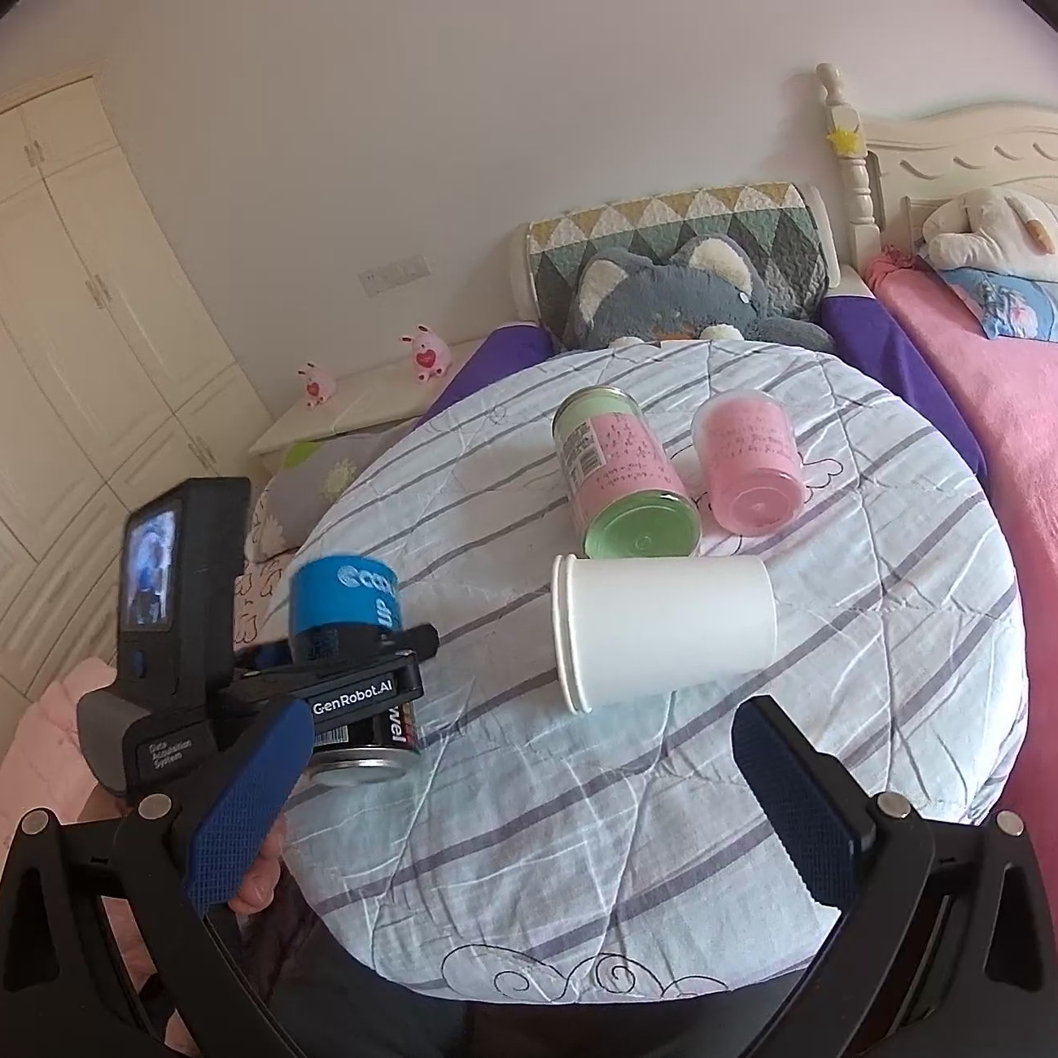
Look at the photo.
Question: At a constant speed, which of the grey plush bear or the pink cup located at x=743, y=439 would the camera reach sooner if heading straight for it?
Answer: The pink cup

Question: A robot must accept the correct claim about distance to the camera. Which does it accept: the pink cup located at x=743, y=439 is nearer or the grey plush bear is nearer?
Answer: The pink cup is nearer

